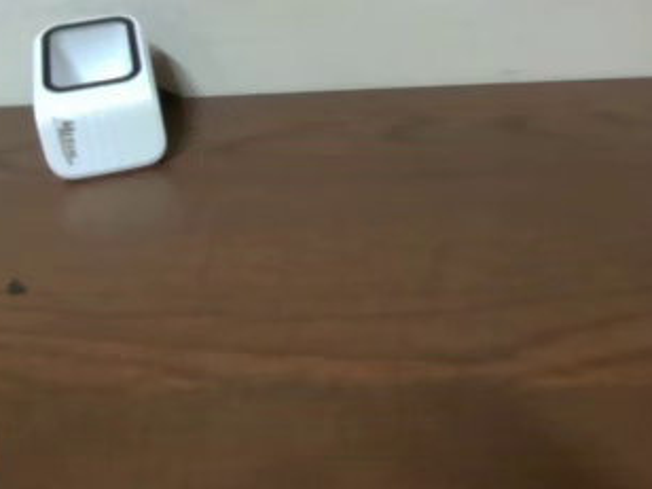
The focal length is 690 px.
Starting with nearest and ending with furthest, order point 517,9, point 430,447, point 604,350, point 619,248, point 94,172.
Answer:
point 430,447 < point 604,350 < point 619,248 < point 94,172 < point 517,9

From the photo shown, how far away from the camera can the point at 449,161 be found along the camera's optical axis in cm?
49.1

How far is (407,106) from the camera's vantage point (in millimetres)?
569

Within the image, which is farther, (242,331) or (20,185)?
(20,185)

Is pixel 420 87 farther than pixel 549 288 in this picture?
Yes

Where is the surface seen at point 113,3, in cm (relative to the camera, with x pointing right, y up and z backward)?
(-18.1, 20.5, -56.6)

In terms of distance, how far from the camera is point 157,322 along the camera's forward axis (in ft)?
1.223

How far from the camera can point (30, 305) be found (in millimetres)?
392

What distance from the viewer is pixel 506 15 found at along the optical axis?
548 mm

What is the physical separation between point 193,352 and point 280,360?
0.045 metres

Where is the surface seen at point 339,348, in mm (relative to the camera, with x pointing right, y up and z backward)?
(7, -51, -348)

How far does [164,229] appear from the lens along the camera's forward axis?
1.463 feet

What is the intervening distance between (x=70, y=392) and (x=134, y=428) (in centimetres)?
4.4

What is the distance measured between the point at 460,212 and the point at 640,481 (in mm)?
200

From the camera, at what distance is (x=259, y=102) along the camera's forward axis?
0.598 meters

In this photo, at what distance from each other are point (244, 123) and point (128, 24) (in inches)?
4.75

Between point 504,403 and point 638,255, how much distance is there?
0.459ft

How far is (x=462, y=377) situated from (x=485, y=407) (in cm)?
1.9

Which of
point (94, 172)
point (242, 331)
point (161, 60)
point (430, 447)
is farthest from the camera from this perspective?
point (161, 60)

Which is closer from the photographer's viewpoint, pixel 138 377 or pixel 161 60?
pixel 138 377

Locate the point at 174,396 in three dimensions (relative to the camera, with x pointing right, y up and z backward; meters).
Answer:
(-0.071, -0.071, -0.330)

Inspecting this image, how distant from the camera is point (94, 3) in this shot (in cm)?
56.7

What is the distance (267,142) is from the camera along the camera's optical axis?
1.761 feet
